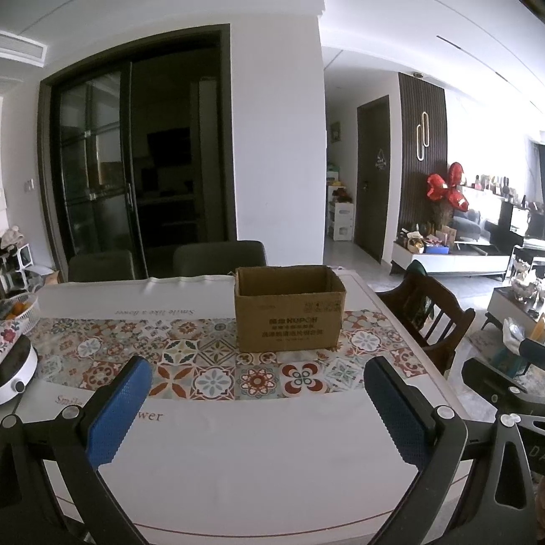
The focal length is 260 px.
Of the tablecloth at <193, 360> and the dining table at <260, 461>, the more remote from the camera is the tablecloth.
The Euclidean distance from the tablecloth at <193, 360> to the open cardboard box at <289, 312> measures 24.0 centimetres.
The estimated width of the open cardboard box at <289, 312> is 22.9 centimetres.
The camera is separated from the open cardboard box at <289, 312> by 52.3 centimetres.
